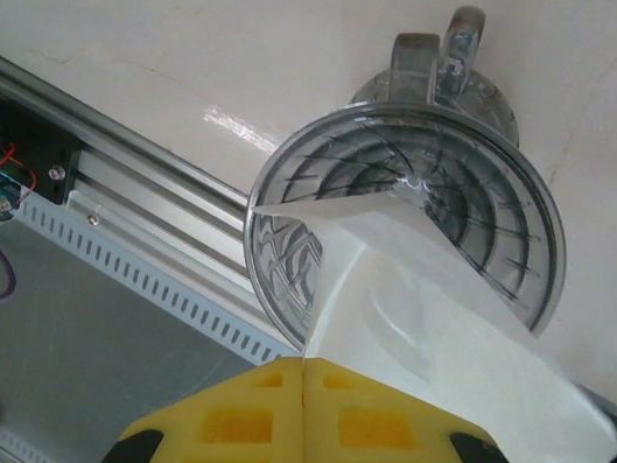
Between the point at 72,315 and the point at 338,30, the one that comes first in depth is the point at 338,30.
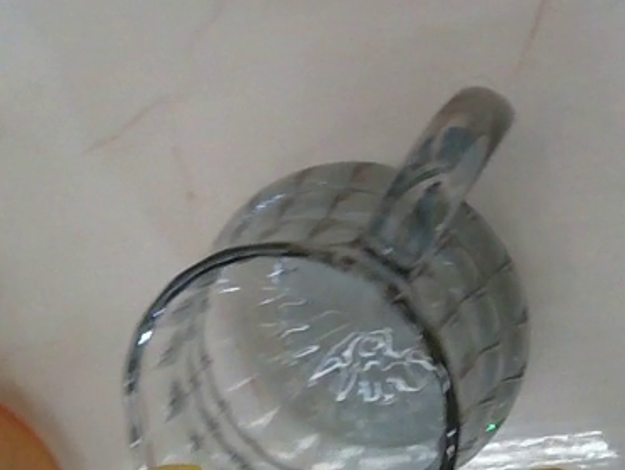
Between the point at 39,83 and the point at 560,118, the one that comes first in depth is the point at 560,118.
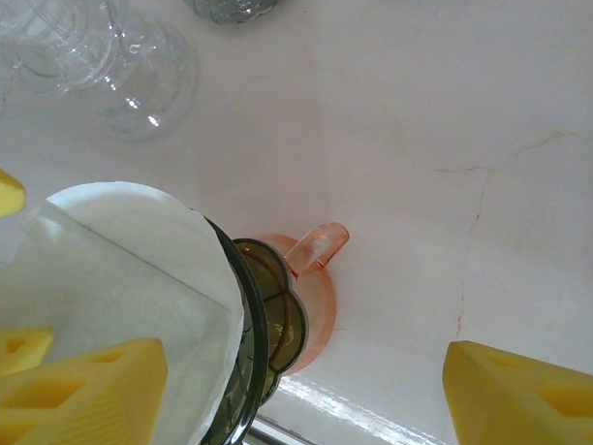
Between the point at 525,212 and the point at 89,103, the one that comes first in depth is the point at 525,212.
